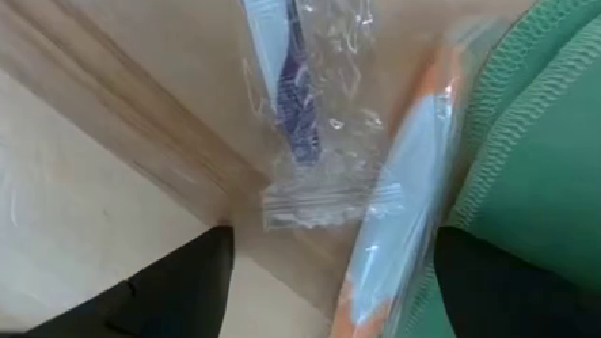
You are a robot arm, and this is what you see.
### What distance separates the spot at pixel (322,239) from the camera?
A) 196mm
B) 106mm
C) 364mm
B) 106mm

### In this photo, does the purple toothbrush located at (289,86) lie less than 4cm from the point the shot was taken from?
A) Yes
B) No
B) No

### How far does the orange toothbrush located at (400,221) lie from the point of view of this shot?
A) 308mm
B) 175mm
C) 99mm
C) 99mm

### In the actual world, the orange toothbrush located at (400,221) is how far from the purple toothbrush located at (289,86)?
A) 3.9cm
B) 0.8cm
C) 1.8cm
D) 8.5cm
A) 3.9cm

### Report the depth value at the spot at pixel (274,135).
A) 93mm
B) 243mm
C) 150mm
A) 93mm

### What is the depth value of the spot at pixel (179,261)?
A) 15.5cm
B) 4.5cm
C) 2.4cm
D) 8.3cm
D) 8.3cm

